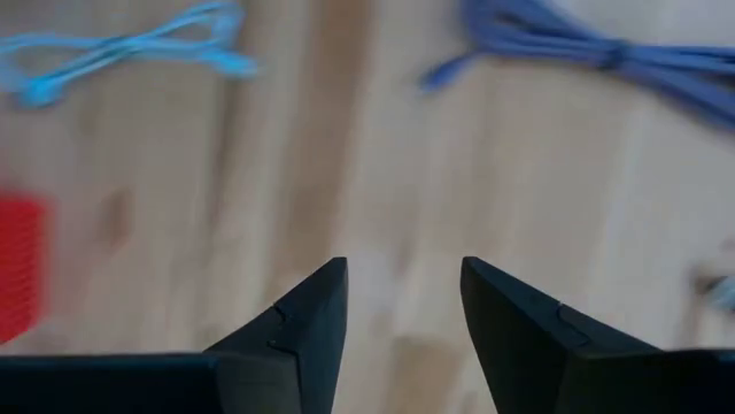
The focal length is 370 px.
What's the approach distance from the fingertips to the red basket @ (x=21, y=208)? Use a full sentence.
The remaining forward travel before the fingers are even with the red basket @ (x=21, y=208) is 12.9 centimeters.
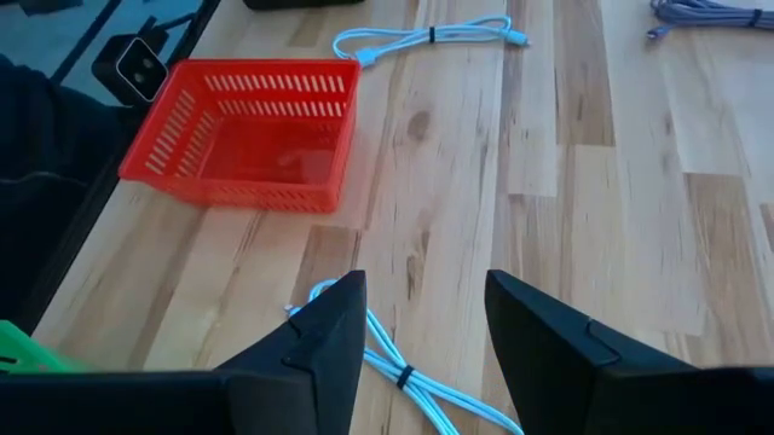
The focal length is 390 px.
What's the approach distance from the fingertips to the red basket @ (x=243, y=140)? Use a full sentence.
The remaining forward travel before the fingers are even with the red basket @ (x=243, y=140) is 24.4 centimeters.
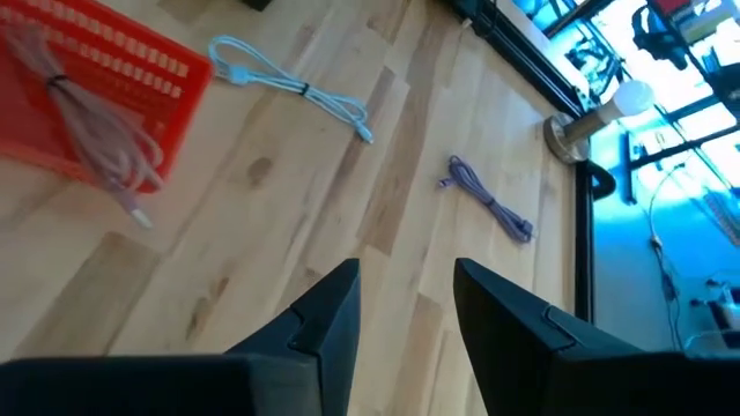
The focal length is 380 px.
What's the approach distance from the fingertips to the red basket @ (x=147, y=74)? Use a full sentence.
The remaining forward travel before the fingers are even with the red basket @ (x=147, y=74) is 20.6 centimeters.
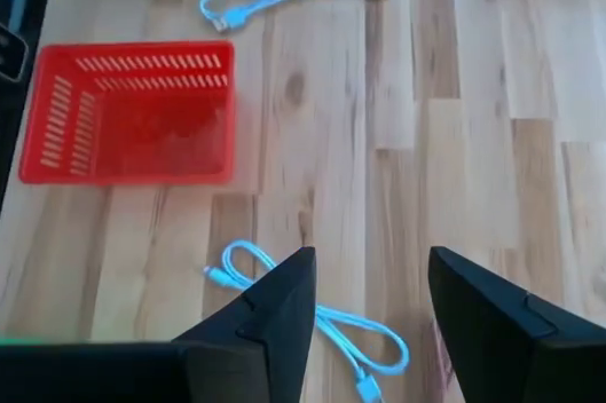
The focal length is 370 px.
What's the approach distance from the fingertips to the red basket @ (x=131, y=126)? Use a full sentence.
The remaining forward travel before the fingers are even with the red basket @ (x=131, y=126) is 23.9 centimeters.
